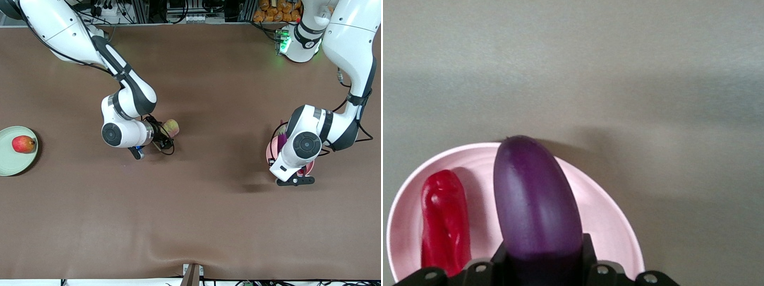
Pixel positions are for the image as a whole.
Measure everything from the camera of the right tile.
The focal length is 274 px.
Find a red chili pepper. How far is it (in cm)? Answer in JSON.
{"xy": [445, 222], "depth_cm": 19.3}
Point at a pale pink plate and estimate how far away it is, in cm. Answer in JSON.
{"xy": [612, 219], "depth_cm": 18.6}
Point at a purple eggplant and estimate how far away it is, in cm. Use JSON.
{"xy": [535, 201], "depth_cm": 11.2}
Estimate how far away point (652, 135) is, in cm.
18.4
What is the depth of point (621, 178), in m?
0.195
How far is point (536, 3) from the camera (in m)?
0.176
